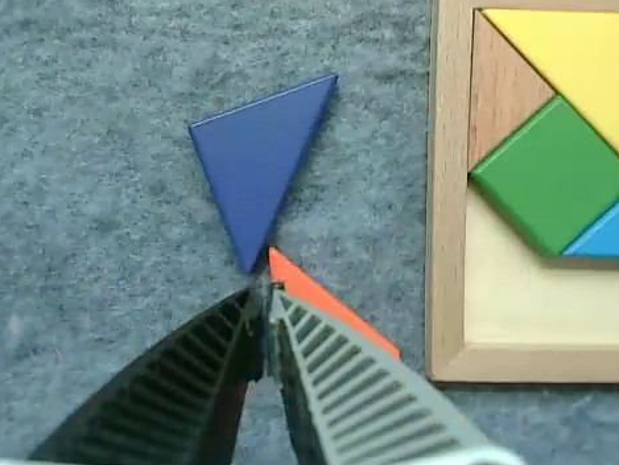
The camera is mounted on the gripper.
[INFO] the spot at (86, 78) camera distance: 17.9cm.
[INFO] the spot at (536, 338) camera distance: 18.4cm.
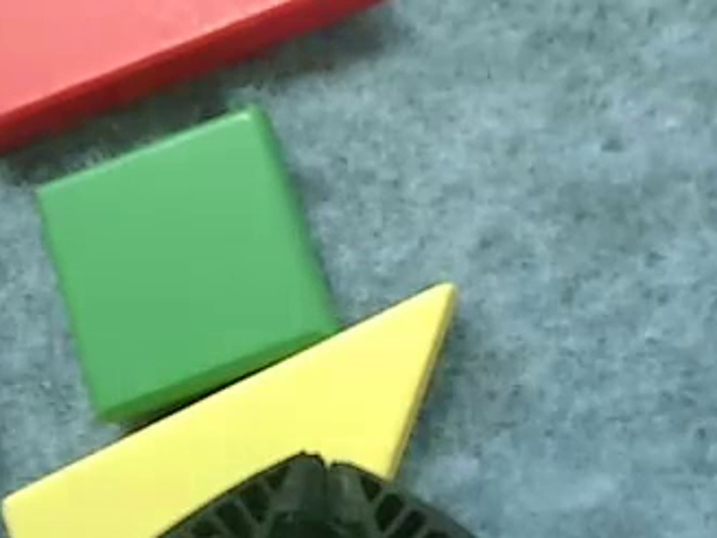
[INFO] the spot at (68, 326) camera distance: 14.9cm.
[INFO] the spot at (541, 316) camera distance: 13.9cm.
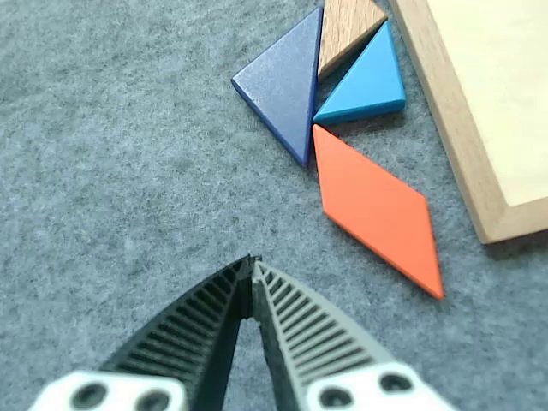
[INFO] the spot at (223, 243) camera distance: 15.4cm.
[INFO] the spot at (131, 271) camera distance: 16.1cm.
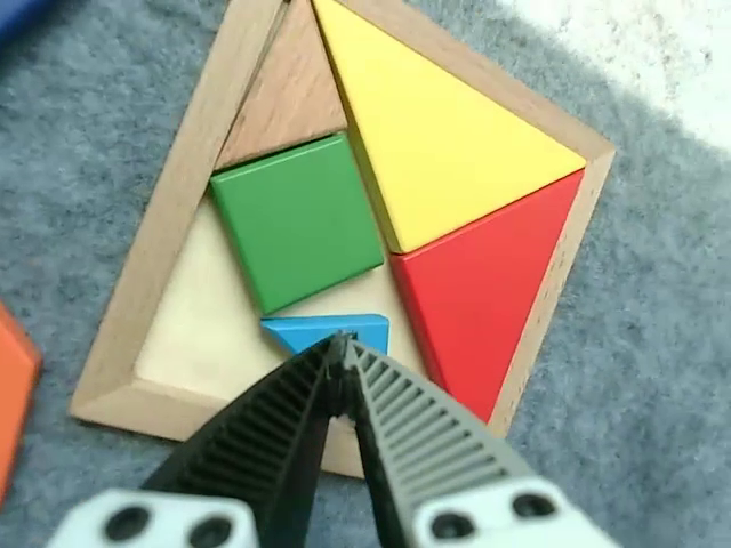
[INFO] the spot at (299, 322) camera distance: 13.6cm.
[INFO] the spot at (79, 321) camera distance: 12.1cm.
